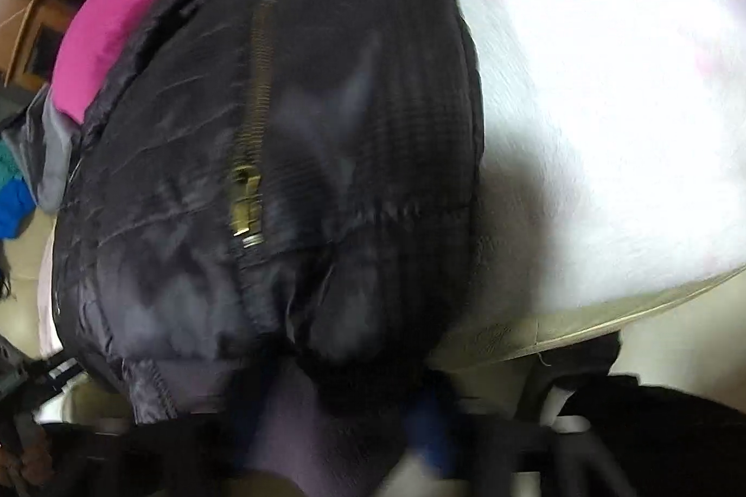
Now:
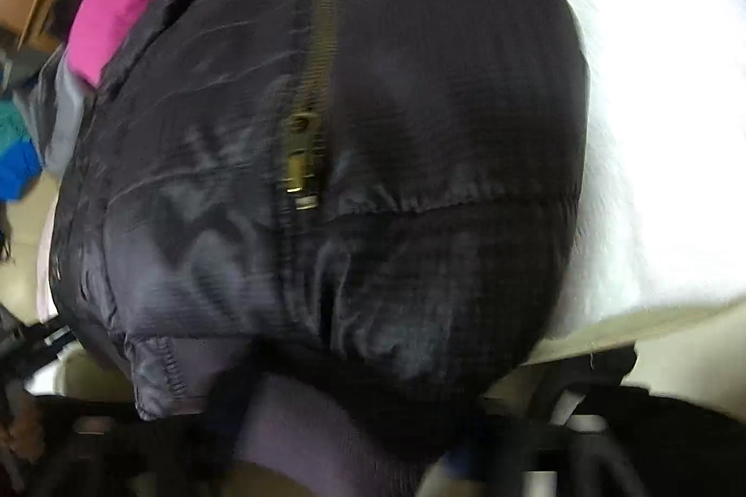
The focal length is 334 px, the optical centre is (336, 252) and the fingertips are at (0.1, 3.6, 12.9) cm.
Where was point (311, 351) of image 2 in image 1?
[274, 365]
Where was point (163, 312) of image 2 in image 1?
[149, 338]
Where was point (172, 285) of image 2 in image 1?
[154, 315]
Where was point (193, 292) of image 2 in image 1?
[171, 320]
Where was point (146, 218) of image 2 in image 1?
[130, 259]
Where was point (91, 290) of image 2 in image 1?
[89, 322]
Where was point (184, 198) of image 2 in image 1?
[158, 241]
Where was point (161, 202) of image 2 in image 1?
[141, 245]
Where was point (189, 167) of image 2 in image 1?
[161, 214]
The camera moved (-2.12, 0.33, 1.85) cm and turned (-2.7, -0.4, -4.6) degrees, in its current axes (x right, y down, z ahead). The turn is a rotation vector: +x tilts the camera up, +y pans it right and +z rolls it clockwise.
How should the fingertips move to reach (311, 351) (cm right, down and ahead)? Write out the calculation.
Match in image 1: (274, 365)
Lens distortion: too large to triangulate
Depth ≈ 10.1 cm
Right of the camera = (x − centre x) × depth / focal length = (311 − 336) × 10.1 / 334 = -0.8 cm
Down from the camera = (y − centre y) × depth / focal length = (351 − 252) × 10.1 / 334 = 3.0 cm
Offset = (right, down, depth) − fingertips = (-0.8, 3.0, 10.1) − (0.1, 3.6, 12.9) = (-0.9, -0.6, -2.8) cm
Between the fingers? maybe
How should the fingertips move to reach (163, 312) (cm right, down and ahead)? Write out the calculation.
Match in image 1: (149, 338)
Lens distortion: too large to triangulate
Depth ≈ 13.0 cm
Right of the camera ≈ -7.6 cm
Down from the camera ≈ 2.6 cm
Offset = (right, down, depth) − fingertips = (-7.6, 2.6, 13.0) − (0.1, 3.6, 12.9) = (-7.7, -1.0, 0.1) cm
Between the fingers? no
